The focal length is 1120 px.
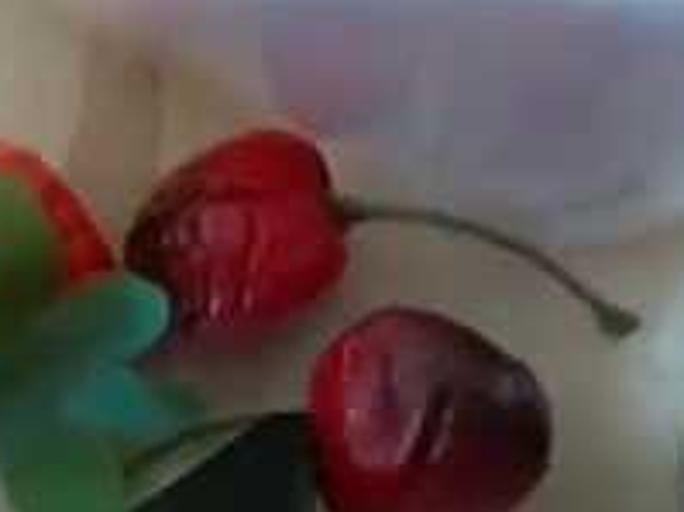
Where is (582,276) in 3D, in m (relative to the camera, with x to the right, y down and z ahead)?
(0.025, 0.002, 0.114)

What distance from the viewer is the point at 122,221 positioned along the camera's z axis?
122mm

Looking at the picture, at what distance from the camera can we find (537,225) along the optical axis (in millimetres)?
116

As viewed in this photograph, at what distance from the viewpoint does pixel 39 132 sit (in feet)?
0.411

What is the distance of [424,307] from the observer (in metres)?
0.116

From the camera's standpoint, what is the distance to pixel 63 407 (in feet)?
0.322

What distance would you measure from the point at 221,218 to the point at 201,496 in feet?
0.099

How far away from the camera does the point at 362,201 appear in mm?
118

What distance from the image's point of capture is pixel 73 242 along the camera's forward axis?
0.332 ft

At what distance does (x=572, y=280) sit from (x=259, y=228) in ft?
0.108

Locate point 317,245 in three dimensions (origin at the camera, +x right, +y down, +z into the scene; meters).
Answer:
(-0.002, -0.001, 0.108)

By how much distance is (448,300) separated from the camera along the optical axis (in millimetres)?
116

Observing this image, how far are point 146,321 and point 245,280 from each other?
0.011 m

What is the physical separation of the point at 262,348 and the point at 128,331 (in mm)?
20

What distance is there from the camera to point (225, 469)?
9.1 centimetres

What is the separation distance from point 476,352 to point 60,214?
0.039m

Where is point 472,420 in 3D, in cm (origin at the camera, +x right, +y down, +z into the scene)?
(1.2, 1.5, 9.8)
